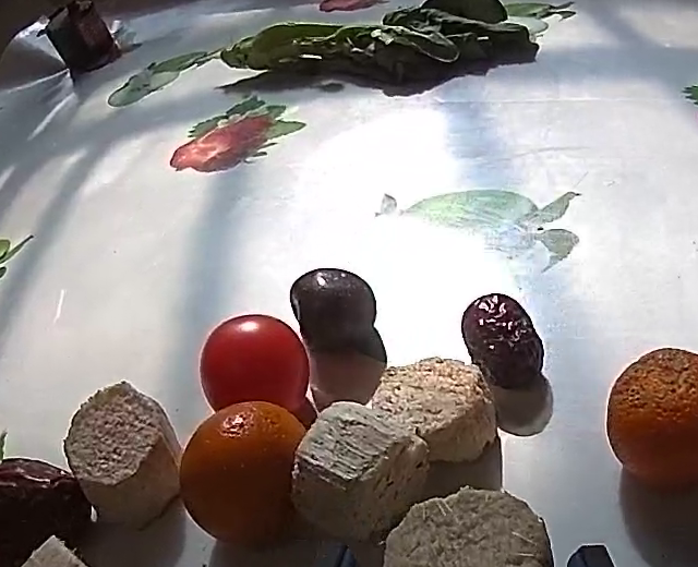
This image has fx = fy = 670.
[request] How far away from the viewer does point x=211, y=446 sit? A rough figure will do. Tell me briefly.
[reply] The range from the camera to point x=211, y=446 is 14 cm.
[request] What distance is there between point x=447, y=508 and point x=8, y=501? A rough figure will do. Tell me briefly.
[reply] The estimated distance from point x=8, y=501 to point x=447, y=508 is 12 cm.
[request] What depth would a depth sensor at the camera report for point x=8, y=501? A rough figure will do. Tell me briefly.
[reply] The range from the camera to point x=8, y=501 is 16 cm.
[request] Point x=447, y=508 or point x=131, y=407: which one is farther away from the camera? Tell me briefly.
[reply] Comparing how far point x=447, y=508 and point x=131, y=407 are from the camera, the farther is point x=131, y=407.
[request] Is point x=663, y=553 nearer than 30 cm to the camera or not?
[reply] yes
